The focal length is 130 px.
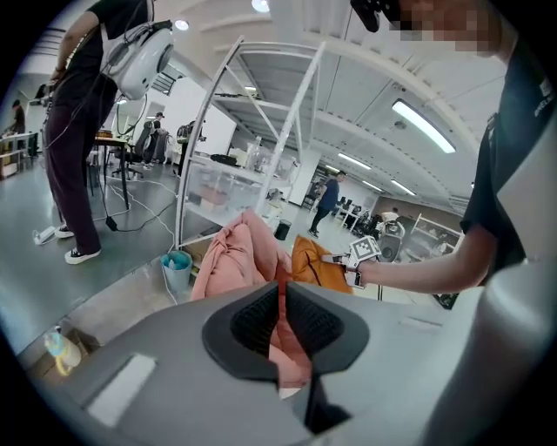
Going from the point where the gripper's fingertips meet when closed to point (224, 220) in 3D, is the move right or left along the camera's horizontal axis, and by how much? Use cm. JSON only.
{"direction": "left", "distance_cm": 39.4}

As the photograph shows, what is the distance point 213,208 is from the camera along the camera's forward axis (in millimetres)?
906

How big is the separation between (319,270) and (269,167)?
534 millimetres

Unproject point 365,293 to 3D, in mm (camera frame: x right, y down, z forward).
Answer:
(1298, 1165, 1656)

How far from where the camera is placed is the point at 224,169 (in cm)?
72.2

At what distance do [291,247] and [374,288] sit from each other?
1.666 metres

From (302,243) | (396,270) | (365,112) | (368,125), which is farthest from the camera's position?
(368,125)

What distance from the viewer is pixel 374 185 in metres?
4.380

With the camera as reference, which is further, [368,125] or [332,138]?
[332,138]

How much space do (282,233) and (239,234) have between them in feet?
6.475

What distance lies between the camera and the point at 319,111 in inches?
99.74

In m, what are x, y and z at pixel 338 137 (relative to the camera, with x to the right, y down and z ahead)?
(1.743, -2.415, 3.393)

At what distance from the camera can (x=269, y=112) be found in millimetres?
693

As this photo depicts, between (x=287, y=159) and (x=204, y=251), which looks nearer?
(x=204, y=251)

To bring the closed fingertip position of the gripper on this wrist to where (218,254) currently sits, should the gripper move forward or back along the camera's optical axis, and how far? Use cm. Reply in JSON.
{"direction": "forward", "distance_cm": 19.7}

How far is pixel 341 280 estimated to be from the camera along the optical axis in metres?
0.400

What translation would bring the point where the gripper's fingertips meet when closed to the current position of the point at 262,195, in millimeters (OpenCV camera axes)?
(-106, -172, 581)

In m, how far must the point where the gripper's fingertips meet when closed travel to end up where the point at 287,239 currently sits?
2.528

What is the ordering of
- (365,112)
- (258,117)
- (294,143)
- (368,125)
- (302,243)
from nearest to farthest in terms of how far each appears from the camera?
(302,243), (258,117), (294,143), (365,112), (368,125)

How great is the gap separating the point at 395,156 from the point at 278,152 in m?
3.601

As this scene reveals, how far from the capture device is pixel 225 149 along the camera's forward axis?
11.157 ft

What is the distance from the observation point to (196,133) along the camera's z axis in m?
0.669

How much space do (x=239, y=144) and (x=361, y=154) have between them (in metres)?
4.152

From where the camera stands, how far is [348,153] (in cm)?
414.5

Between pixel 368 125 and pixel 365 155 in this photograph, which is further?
pixel 365 155

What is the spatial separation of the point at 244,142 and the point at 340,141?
3171mm

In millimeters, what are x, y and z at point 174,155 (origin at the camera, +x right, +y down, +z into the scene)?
(-3571, -2091, 3458)
